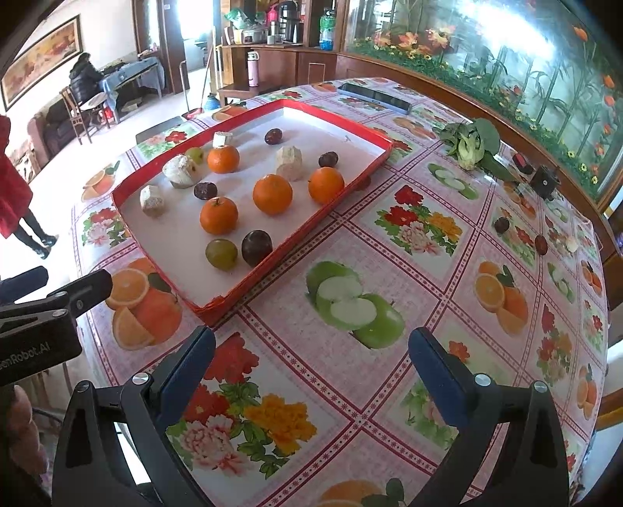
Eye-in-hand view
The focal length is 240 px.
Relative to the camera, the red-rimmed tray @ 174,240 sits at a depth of 19.2 centimetres.
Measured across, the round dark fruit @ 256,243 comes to 2.6 centimetres.
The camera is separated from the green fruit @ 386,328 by 16.9 centimetres.
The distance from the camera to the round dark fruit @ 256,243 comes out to 17.3 centimetres.
